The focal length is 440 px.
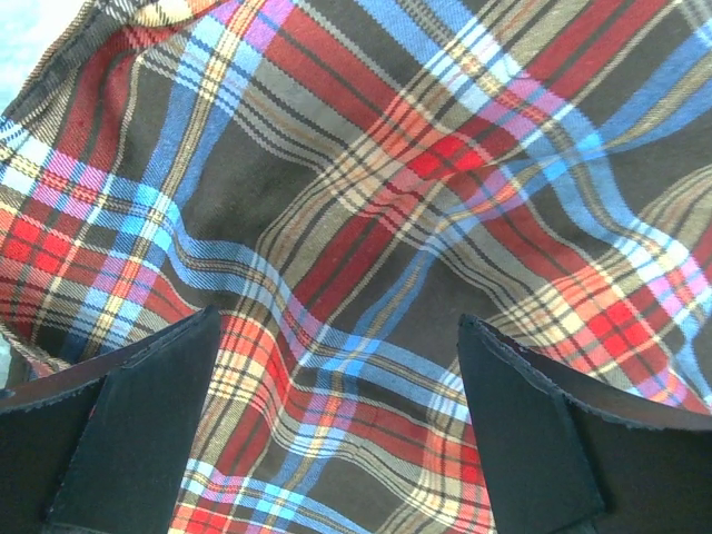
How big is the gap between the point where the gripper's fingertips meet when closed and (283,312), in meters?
0.048

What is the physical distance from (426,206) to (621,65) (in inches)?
3.12

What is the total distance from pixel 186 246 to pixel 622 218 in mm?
175

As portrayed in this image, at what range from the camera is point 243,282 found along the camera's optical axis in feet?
0.605

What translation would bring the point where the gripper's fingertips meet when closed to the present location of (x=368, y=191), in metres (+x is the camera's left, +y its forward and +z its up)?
(-0.012, 0.021, 0.048)

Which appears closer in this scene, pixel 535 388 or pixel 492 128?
pixel 535 388

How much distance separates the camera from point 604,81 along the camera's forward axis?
0.139 meters

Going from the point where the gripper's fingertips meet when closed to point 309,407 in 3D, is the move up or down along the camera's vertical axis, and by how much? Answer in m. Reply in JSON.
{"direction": "down", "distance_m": 0.049}

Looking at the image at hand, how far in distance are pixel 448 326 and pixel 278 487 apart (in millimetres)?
126

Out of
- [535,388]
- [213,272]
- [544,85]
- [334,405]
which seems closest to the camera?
[535,388]

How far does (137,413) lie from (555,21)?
6.20 inches

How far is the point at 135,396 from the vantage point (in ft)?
0.308

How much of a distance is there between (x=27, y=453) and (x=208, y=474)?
0.583ft

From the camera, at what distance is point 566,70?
0.137m

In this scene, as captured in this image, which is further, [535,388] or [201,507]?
[201,507]

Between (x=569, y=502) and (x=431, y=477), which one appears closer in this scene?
(x=569, y=502)

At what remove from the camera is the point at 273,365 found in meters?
0.200

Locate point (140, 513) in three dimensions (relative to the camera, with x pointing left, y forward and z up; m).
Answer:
(0.048, 0.097, -0.055)

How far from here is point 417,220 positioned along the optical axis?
0.591ft

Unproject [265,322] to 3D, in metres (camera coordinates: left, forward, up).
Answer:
(0.039, 0.192, -0.023)

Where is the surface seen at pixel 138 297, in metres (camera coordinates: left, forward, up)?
(0.090, 0.180, -0.012)

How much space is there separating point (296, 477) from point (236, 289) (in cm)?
11.2

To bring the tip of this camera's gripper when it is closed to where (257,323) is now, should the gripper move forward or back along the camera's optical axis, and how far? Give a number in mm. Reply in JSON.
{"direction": "forward", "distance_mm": 43}

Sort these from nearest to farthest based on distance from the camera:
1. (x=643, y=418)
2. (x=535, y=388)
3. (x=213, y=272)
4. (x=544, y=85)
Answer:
(x=643, y=418) → (x=535, y=388) → (x=544, y=85) → (x=213, y=272)

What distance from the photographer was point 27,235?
15.1 centimetres

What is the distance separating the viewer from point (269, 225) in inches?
6.91

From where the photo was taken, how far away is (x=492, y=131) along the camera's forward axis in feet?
0.495
